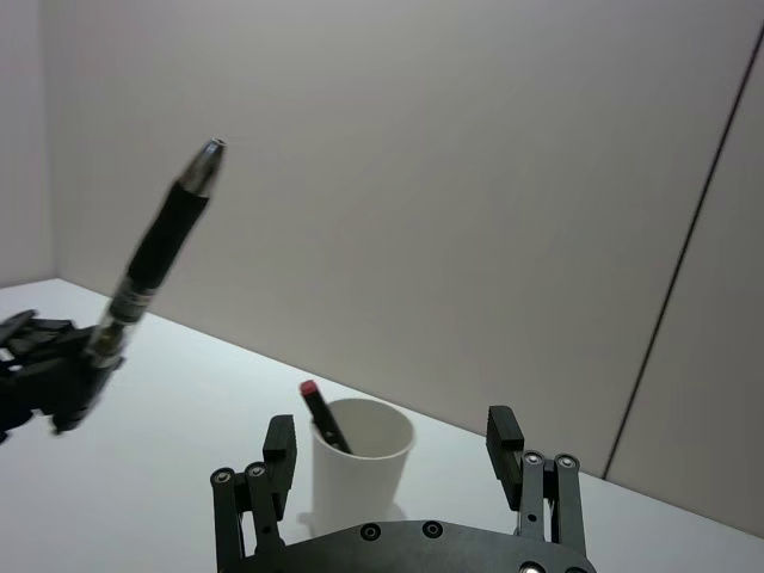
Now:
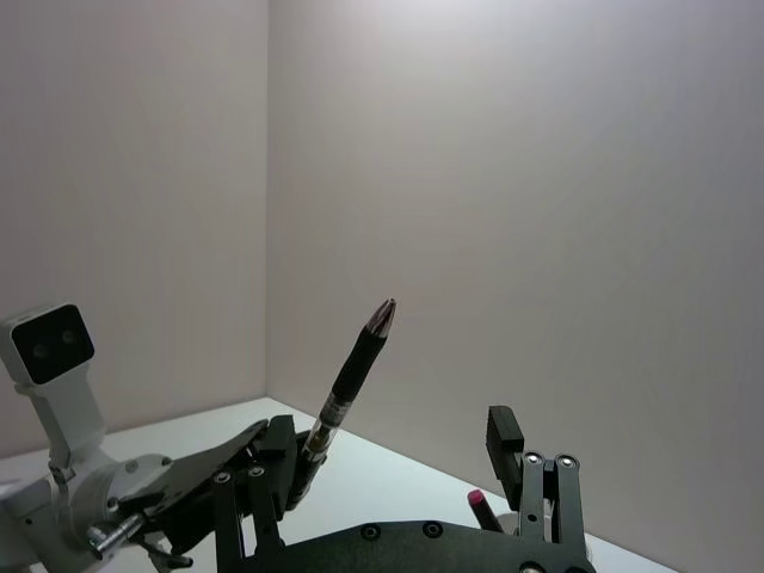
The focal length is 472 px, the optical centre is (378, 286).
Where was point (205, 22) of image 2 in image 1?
out of view
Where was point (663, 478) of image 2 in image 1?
[475, 357]
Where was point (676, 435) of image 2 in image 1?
[491, 320]
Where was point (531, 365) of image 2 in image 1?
[368, 252]
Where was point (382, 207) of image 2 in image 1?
[208, 53]
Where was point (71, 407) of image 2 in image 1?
out of view
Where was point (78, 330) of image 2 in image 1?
out of view
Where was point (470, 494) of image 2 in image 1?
[304, 386]
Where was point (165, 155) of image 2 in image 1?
out of view
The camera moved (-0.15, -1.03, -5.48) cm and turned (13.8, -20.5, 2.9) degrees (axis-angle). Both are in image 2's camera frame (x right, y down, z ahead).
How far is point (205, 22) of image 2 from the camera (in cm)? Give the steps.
Same point in image 1: out of view, so can't triangulate
Depth by eye ≈ 78.7 cm
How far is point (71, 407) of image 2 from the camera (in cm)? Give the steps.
Same point in image 1: out of view, so can't triangulate
Depth by eye ≈ 30.2 cm
